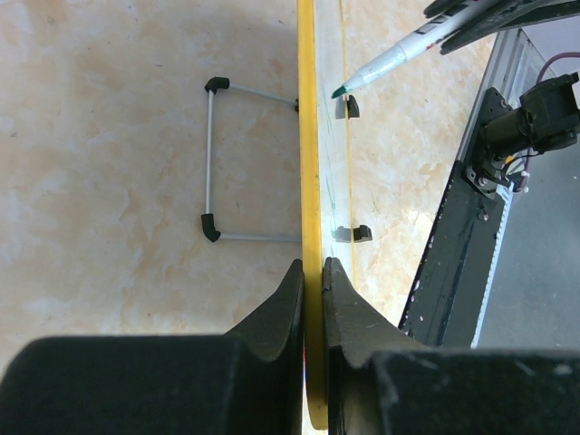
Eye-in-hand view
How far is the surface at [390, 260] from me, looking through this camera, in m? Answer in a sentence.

In camera coordinates, the surface at [390, 260] has a depth of 0.457 metres.

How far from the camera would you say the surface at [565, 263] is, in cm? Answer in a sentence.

From the lens, the surface at [565, 263] is about 65.0 centimetres away.

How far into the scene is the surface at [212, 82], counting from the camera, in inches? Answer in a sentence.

The distance between the lens and the surface at [212, 82] is 14.9 inches.

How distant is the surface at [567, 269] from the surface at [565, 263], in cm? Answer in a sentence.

The Euclidean distance from the surface at [565, 263] to the surface at [567, 269] measures 1.2 centimetres.

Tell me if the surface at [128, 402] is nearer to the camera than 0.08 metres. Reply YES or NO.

YES

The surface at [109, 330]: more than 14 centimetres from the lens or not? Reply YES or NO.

YES

